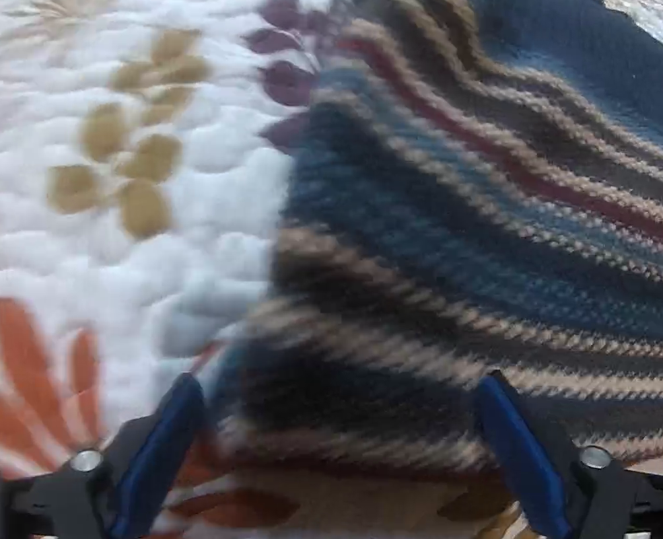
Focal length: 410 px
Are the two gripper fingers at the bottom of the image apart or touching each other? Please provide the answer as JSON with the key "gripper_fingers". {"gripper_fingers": "apart"}
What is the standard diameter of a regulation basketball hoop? A regulation basketball hoop has an inside diameter of 18 inches, which is approximately 46 centimetres.
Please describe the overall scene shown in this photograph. A striped knitted item lies on a white quilted fabric decorated with leaf shapes in orange, olive-gold and purple. Two gripper fingers with blue inner surfaces extend into view from the lower edge. The image is somewhat blurred.
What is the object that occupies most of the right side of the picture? It is a knitted textile item with stripes in dark blue, beige, dark grey and maroon.
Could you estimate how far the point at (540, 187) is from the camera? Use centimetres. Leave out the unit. 14.3
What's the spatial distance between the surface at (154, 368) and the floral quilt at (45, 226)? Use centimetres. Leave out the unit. 6.9
